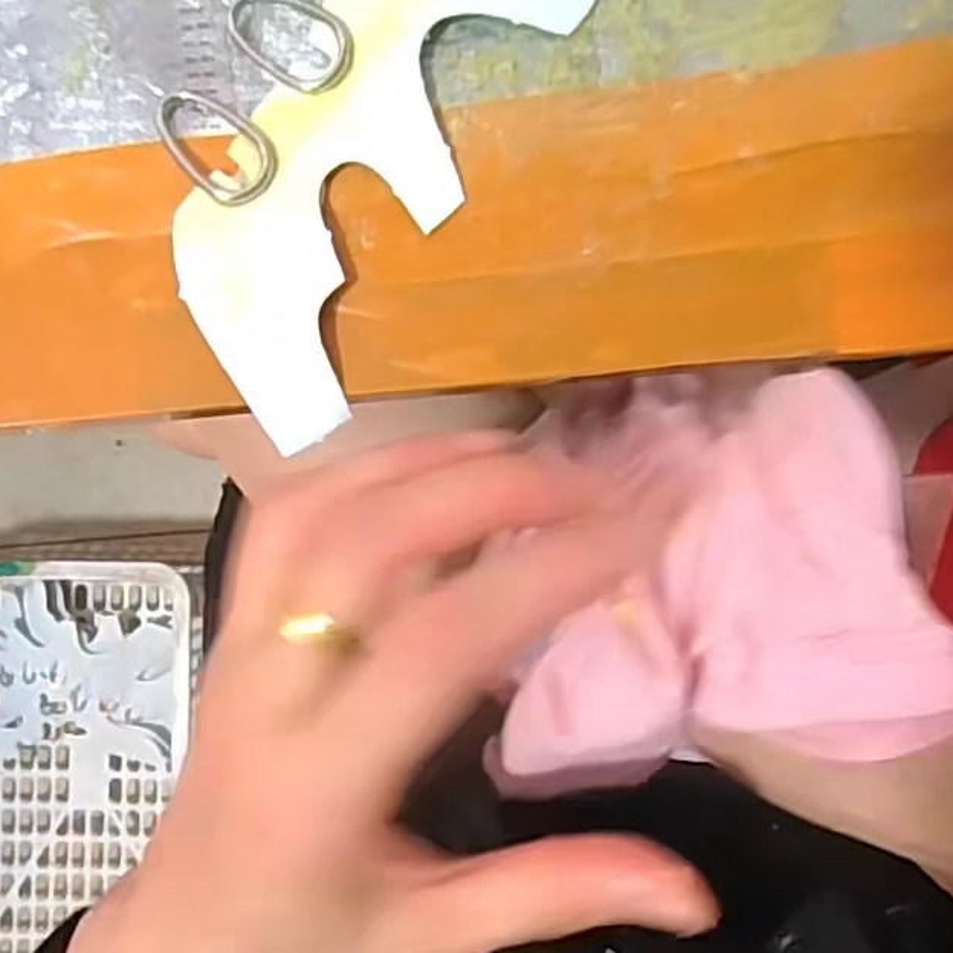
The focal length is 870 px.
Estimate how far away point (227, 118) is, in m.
0.216
